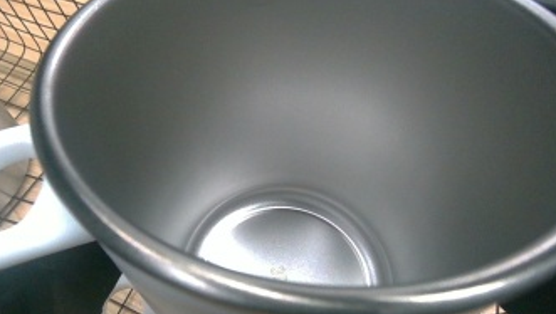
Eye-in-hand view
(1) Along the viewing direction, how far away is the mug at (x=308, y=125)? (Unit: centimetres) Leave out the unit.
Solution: 11.0
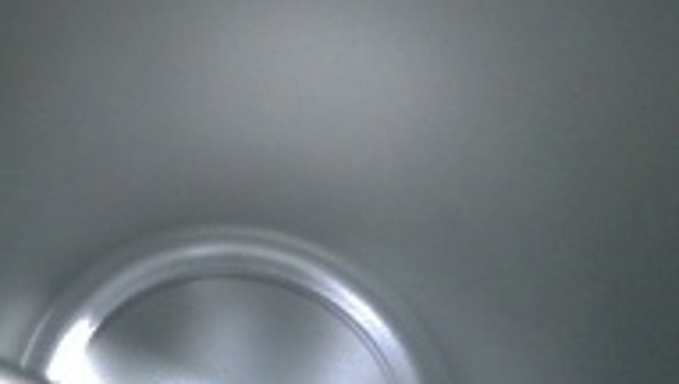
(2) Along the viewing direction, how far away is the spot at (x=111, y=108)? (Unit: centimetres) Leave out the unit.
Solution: 10.2
